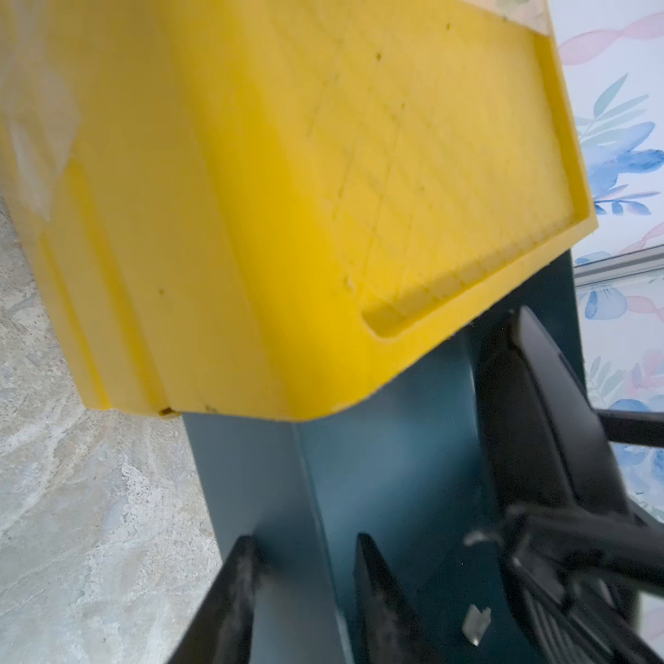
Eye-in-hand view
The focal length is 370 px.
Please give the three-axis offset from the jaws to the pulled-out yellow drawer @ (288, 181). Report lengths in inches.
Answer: 0.1 in left, then 3.3 in up, then 0.2 in back.
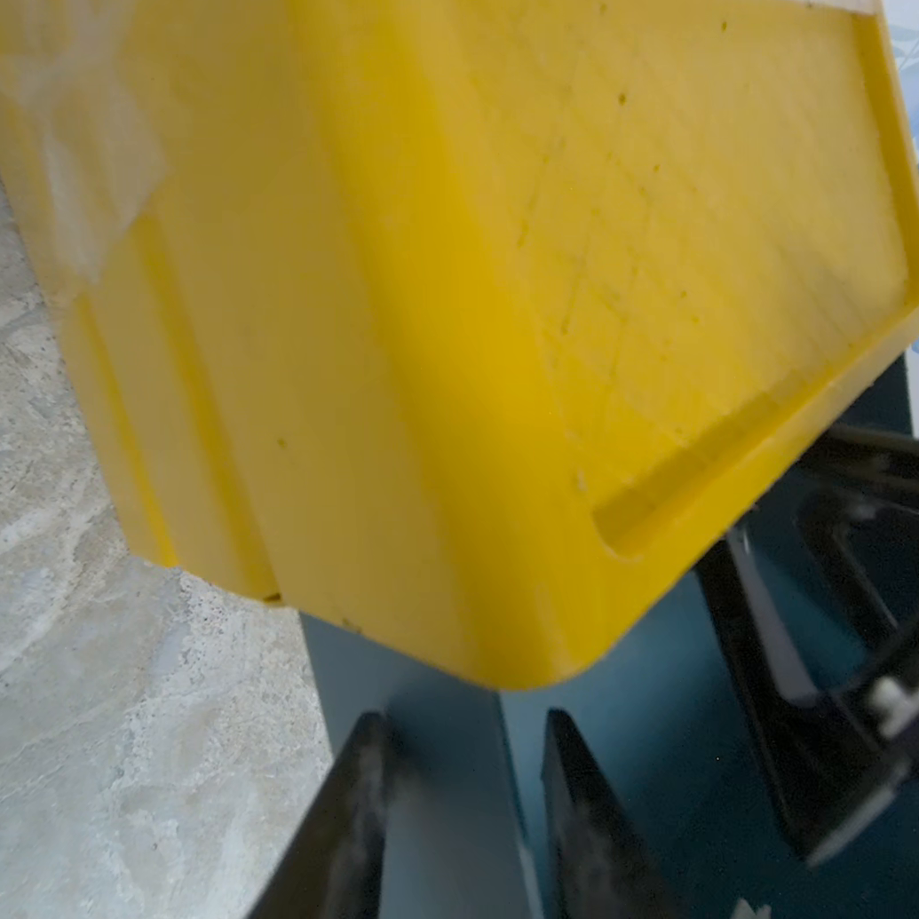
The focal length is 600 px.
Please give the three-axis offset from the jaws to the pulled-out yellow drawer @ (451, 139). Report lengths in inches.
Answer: 0.1 in left, then 3.3 in up, then 0.2 in back.
